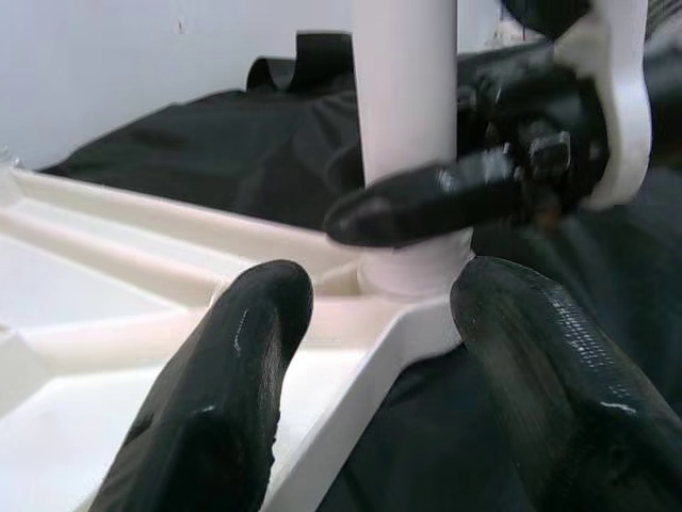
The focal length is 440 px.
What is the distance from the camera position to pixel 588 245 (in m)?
0.24

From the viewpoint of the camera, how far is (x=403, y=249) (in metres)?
0.17

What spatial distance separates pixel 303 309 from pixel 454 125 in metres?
0.10

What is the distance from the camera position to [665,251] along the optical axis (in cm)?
23.4

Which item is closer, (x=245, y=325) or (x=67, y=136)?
(x=245, y=325)

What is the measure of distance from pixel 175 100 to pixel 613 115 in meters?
0.60

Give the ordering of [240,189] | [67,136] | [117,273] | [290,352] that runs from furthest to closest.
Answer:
[67,136] → [240,189] → [117,273] → [290,352]

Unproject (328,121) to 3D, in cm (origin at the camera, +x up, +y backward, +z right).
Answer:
(14.1, -44.5, -1.9)

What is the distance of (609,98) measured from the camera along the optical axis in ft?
0.45

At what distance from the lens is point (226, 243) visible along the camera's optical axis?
0.26m

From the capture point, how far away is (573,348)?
0.207 feet

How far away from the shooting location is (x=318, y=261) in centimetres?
23.4

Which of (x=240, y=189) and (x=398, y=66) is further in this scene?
(x=240, y=189)

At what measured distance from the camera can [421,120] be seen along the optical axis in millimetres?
153

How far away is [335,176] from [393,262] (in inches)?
2.26

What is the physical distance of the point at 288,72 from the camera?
616 millimetres

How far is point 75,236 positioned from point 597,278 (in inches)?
12.60

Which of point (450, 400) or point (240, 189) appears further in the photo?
point (240, 189)

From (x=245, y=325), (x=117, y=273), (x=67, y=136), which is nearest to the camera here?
(x=245, y=325)

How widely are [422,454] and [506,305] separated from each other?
0.355 ft

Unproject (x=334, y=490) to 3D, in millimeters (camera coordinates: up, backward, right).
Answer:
(-81, -156, -5)

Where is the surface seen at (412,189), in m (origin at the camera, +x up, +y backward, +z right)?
(0.025, -0.154, 0.023)

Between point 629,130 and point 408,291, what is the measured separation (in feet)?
0.32
